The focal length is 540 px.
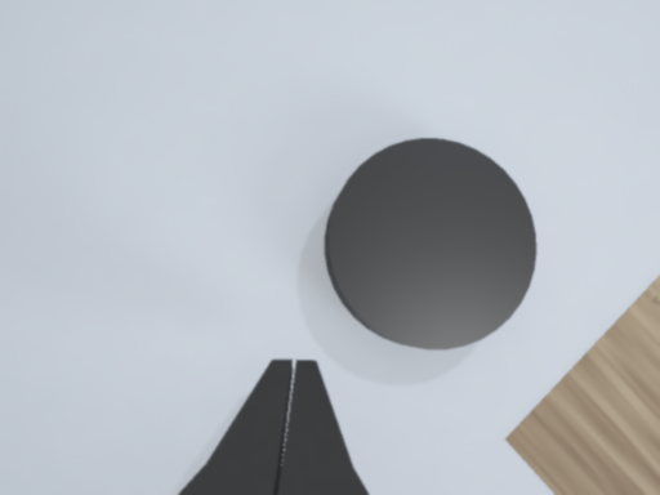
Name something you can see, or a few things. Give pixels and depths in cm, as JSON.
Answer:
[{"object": "cap", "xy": [431, 244], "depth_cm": 13.5}]

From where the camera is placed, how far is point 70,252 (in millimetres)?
136

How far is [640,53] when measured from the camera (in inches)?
6.35

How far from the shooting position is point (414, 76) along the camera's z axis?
0.152m

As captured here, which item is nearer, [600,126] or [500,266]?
[500,266]

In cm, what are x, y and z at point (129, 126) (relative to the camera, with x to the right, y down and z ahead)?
(-5.2, -3.2, 14.2)

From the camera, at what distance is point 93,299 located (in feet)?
0.444

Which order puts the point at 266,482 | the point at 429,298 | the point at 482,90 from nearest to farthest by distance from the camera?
1. the point at 266,482
2. the point at 429,298
3. the point at 482,90

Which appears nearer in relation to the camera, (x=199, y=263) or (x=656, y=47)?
(x=199, y=263)

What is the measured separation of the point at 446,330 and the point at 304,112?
2.71 inches

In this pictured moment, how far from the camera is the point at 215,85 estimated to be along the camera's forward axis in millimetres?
146

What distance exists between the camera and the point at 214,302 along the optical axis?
139mm

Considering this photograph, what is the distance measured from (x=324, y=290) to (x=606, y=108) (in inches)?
3.87

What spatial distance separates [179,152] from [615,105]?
0.411 feet

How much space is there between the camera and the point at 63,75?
141 mm

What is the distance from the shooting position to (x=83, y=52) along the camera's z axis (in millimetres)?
143

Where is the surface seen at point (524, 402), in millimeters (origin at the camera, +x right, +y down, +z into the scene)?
(52, 41, 144)

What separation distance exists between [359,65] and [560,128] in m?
0.061
